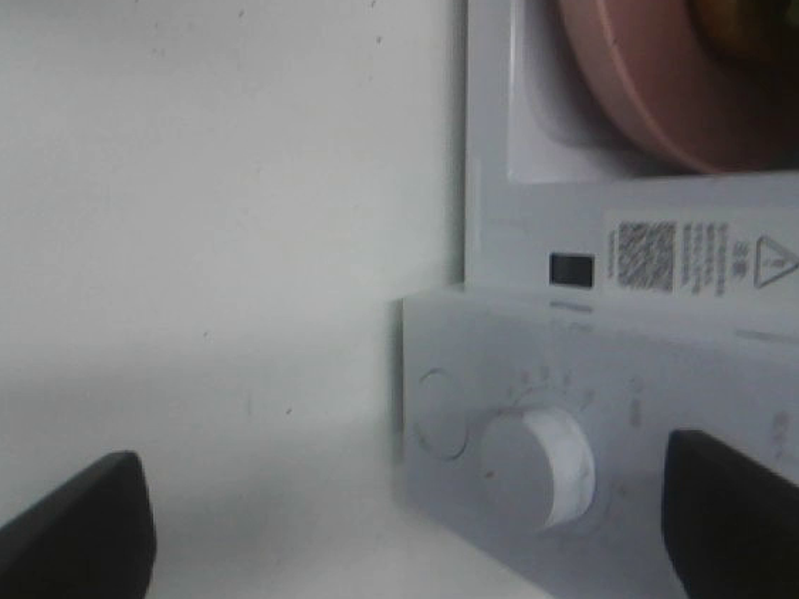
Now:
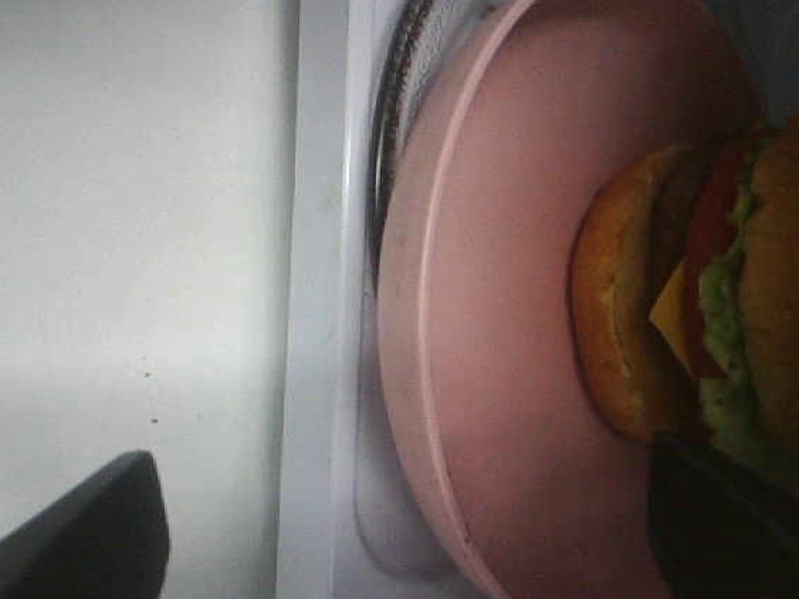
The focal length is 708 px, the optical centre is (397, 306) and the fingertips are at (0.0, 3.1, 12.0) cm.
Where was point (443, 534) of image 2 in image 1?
[592, 51]
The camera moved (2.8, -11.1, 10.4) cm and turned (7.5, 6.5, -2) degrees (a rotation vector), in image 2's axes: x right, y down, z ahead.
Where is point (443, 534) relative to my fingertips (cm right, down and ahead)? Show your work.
Match in image 1: (592, 51)
Lens distortion: small
Corrected for the turn = (592, 51) rotated by (-7.5, -6.5, 2) degrees = (509, 161)
Parallax in y = 161 - 534 = -373 px
Pixels from centre = 161 - 306 = -145 px
Depth = (focal length · move down - pixels from centre · move ahead) / parallax = (708 · (-11.1) - (-145) · 10.4) / (-373) = (-7858.8 - (-1508)) / (-373) = -6350.8 / (-373) = 17.0 cm
Right of the camera = (x - centre x) · depth / focal length = (443 - 397) · 17.0 / 708 = 1.1 cm
Down from the camera = (y - centre y) · depth / focal length = (534 - 306) · 17.0 / 708 = 5.5 cm
From the fingertips = (right, down, depth) - fingertips = (1.1, 5.5, 17.0) - (0.0, 3.1, 12.0) = (1.1, 2.4, 5.0) cm
If I closed now, would that point be between the fingertips? no
